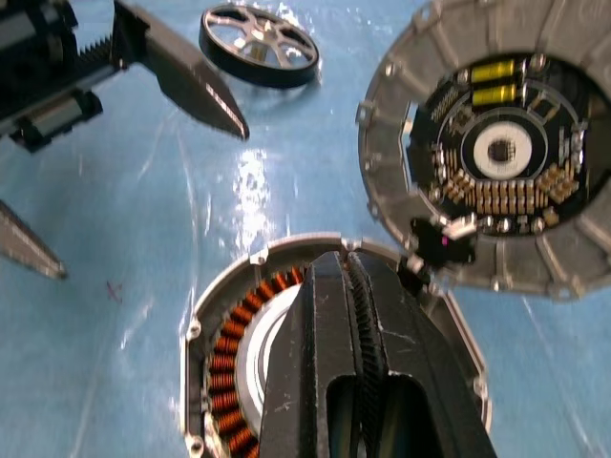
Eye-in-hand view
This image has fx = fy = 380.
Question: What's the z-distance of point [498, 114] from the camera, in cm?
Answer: It's about 11 centimetres away.

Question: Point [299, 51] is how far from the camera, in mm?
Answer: That's 274 millimetres.

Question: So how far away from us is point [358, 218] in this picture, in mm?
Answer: 195 millimetres.

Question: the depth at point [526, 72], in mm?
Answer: It's 103 millimetres away.

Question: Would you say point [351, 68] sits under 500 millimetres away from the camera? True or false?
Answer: true

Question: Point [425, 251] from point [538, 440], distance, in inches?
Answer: ~3 inches

